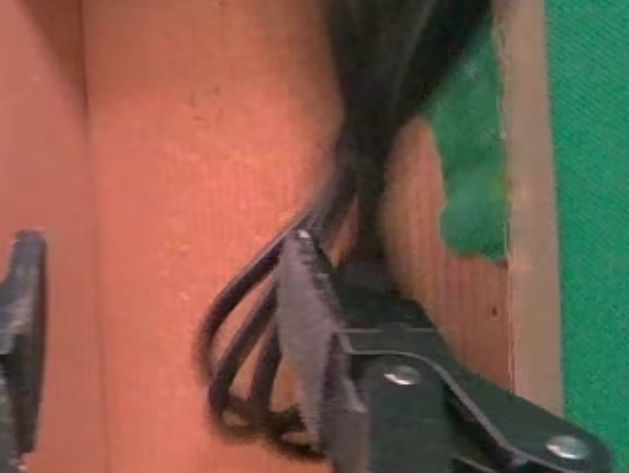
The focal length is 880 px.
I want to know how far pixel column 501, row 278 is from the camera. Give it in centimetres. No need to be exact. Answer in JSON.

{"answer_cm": 25}

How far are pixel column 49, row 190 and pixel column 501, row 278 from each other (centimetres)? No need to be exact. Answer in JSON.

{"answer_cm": 16}

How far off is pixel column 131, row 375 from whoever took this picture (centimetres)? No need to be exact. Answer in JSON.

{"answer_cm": 33}

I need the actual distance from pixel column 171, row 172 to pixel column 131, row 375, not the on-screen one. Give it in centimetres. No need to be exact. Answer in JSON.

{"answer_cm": 8}

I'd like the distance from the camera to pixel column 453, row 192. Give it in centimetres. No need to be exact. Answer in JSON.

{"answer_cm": 25}

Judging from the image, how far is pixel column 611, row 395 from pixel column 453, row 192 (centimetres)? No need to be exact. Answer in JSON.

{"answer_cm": 7}

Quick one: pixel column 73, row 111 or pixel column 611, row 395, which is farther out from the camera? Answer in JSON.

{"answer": "pixel column 73, row 111"}

